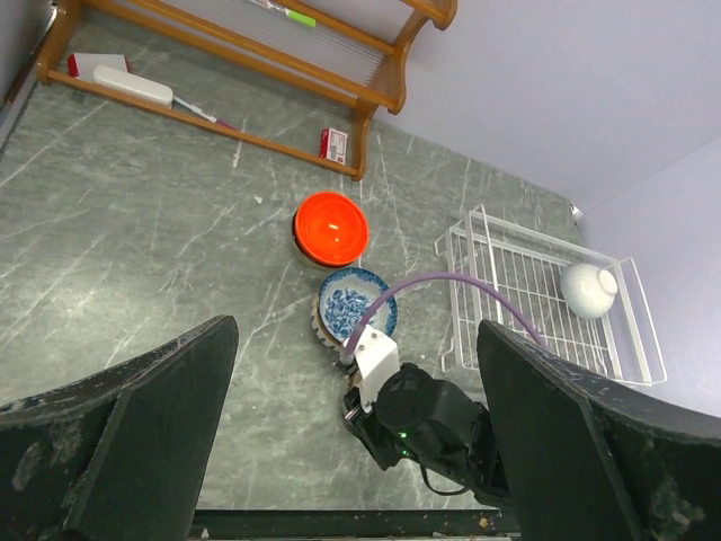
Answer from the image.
[INFO] measured depth of the blue-and-white bowl at pixel (352, 304): 65.8 cm
[INFO] front-most of pixel (223, 307), pixel (193, 89): pixel (223, 307)
[INFO] pixel (518, 212)-pixel (222, 112) closer to camera: pixel (222, 112)
[INFO] viewer distance to pixel (91, 254): 55.0 cm
